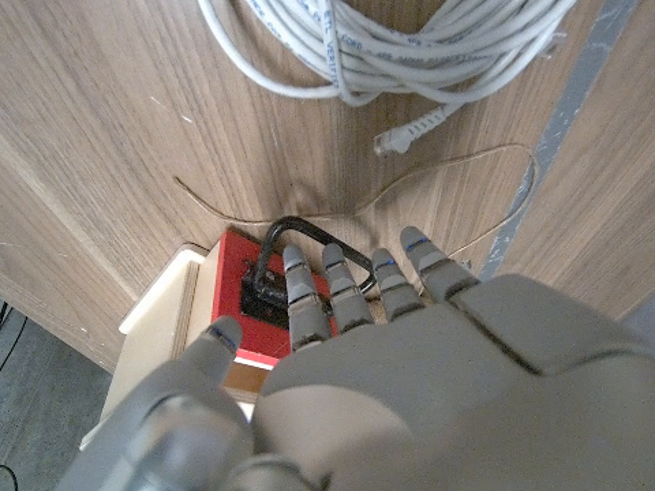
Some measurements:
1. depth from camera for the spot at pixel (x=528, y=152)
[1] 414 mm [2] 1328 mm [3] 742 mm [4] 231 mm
4
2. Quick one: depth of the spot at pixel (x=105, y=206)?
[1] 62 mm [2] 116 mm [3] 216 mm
3
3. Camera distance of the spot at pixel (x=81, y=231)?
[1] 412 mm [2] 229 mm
2
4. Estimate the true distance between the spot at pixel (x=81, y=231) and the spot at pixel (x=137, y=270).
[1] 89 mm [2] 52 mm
2
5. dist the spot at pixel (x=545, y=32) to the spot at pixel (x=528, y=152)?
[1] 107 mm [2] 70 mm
1
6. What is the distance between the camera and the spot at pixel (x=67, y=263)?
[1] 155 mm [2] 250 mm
2
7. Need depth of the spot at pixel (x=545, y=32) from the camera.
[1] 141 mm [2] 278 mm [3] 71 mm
1
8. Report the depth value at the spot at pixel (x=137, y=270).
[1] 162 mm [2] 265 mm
2
